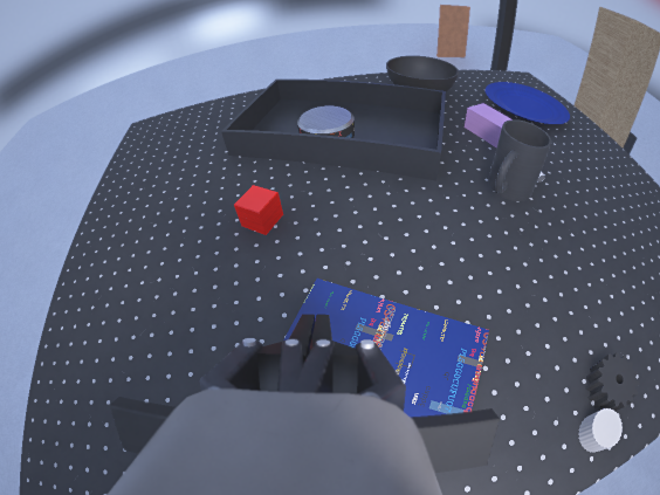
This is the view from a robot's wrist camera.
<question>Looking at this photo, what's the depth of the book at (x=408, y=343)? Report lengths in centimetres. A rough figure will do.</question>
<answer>28 cm.</answer>
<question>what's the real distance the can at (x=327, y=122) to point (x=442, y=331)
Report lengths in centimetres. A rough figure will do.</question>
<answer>33 cm.</answer>
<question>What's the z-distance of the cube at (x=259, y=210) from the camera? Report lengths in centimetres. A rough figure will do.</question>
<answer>36 cm.</answer>
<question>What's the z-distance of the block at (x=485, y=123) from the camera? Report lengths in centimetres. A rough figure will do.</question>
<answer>47 cm.</answer>
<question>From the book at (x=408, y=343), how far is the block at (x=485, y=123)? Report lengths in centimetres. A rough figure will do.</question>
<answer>38 cm.</answer>
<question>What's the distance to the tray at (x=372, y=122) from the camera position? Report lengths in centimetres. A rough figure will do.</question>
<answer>53 cm.</answer>
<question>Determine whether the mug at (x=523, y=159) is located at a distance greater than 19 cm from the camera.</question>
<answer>Yes.</answer>
